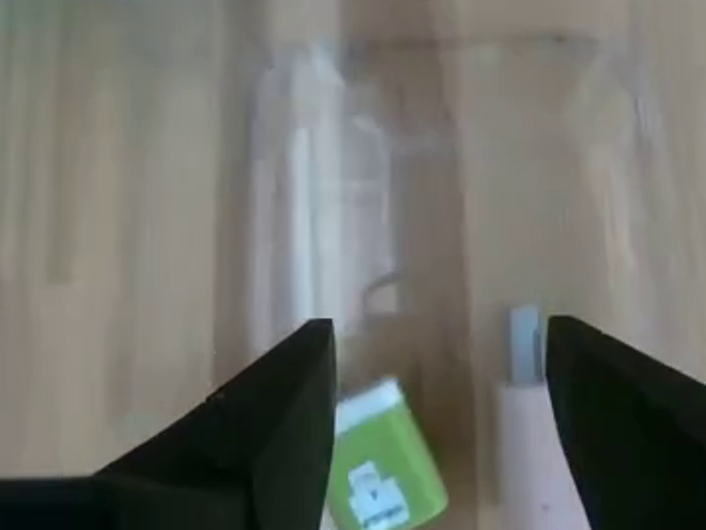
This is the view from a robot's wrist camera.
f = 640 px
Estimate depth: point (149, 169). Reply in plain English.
It's about 0.229 m away.
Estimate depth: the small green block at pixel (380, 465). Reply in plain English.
It's about 0.185 m away.
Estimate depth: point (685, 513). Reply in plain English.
It's about 0.067 m away.
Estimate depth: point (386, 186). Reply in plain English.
It's about 0.225 m away.
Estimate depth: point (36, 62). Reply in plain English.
It's about 0.235 m away.
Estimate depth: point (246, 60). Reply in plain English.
It's about 0.233 m away.
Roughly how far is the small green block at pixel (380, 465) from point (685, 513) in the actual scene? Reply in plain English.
The distance is about 0.125 m.
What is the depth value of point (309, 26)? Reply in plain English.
Roughly 0.233 m from the viewpoint.
